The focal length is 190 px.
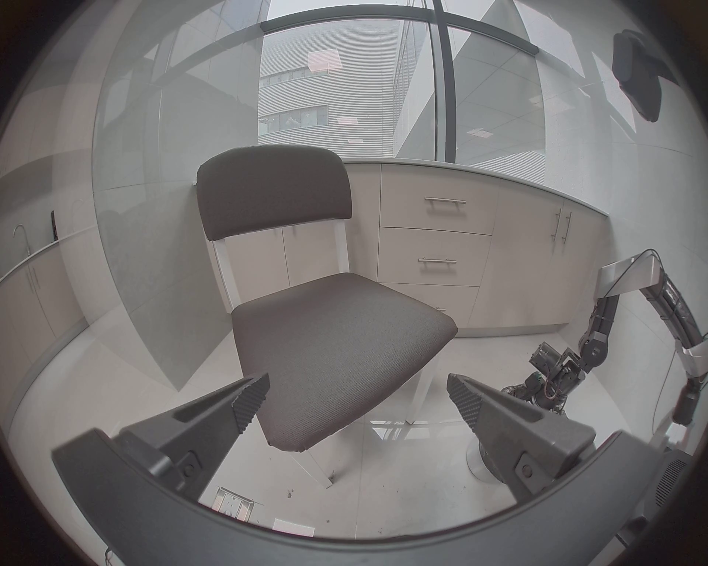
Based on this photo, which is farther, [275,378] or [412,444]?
[412,444]

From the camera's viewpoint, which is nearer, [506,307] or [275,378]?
[275,378]

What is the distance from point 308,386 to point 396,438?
0.504m

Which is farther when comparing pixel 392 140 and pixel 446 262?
pixel 392 140

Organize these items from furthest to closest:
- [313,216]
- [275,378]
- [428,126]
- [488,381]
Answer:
[428,126] → [488,381] → [313,216] → [275,378]

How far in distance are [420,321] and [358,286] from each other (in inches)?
7.89

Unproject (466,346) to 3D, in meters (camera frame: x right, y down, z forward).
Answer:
(0.566, 0.322, 0.854)

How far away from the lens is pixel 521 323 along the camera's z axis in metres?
0.804

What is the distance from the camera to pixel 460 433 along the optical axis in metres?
0.493

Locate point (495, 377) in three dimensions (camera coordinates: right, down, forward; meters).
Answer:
(0.622, 0.419, 0.669)

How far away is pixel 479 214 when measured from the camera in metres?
0.609

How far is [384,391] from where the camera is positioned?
233 millimetres

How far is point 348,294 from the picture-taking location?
0.453 m

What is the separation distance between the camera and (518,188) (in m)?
0.539

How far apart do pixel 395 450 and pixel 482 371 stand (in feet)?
1.717

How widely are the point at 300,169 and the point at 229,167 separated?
0.168 meters

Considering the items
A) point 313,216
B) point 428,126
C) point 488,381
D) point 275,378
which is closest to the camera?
point 275,378

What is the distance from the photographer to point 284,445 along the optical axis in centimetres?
15.6

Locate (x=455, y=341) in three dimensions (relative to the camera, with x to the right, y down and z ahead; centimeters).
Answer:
(52.5, 30.2, 90.0)

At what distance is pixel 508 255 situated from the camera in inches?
25.90

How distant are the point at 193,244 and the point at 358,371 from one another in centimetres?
86.9

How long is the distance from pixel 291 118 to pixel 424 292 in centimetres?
130.9

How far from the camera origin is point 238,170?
1.086 ft
